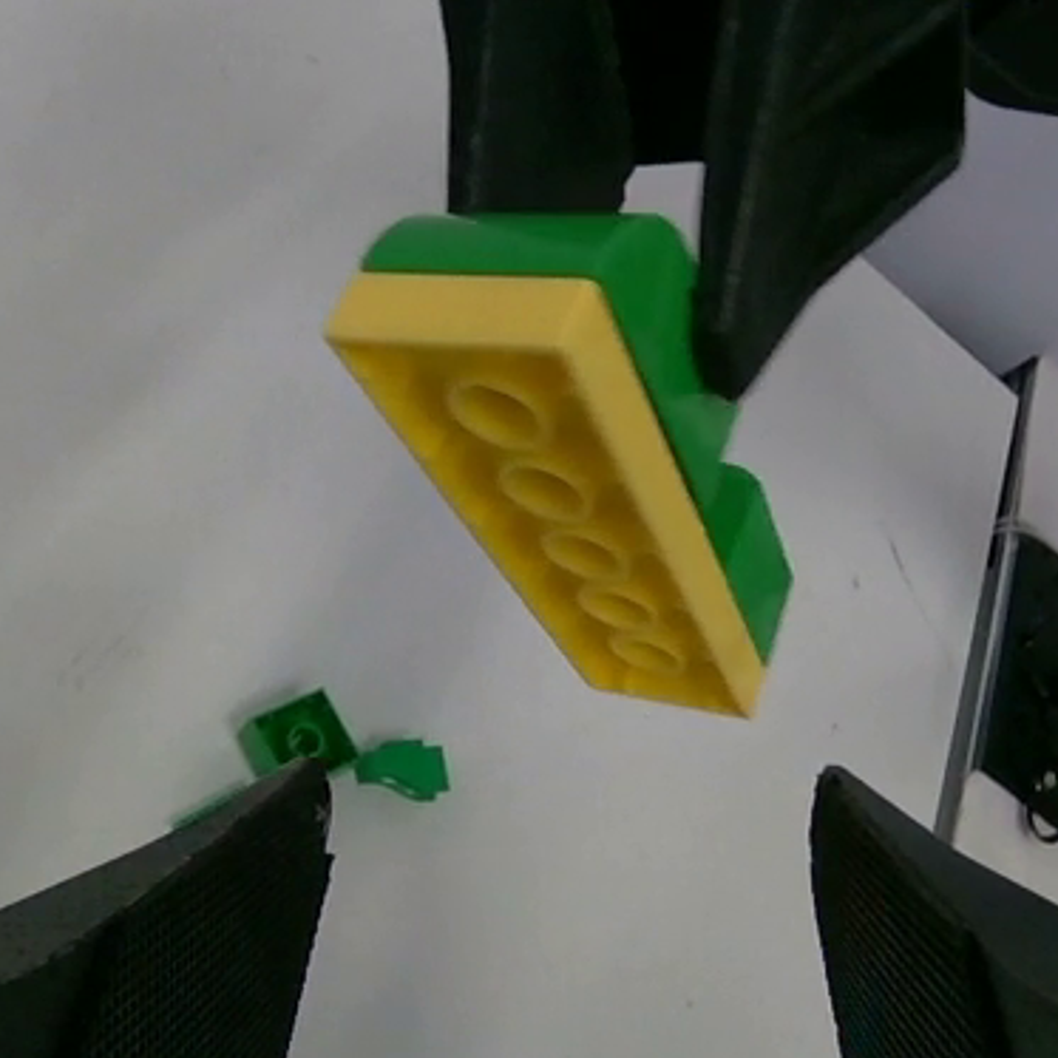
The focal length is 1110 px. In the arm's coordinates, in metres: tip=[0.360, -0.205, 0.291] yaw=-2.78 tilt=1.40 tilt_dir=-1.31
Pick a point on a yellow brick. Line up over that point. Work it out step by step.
Yellow brick: at (546, 489)
Going straight down, the gripper lands at: (173, 1048)
Offset right in the image ≈ -0.014 m (measured parallel to the ground, though from here the point appears right of the landing spot)
Offset up in the image ≈ 0.031 m
Image right, in the arm's axes = (cos(yaw), sin(yaw)) = (cos(-2.78), sin(-2.78)) = (-0.935, -0.354)
Image up, in the arm's axes = (-sin(yaw), cos(yaw)) = (0.354, -0.935)
Move = offset right × image right + offset up × image up = -0.014 × (-0.935, -0.354) + 0.031 × (0.354, -0.935) = (0.024, -0.024) m
Target = tip + move = (0.360, -0.205) + (0.024, -0.024) = (0.384, -0.229) m
Length of the move = √(0.024² + (-0.024)²) = 0.034 m
Lined up before moving (within 0.02 m)? 0.034 ≥ 0.02, so no
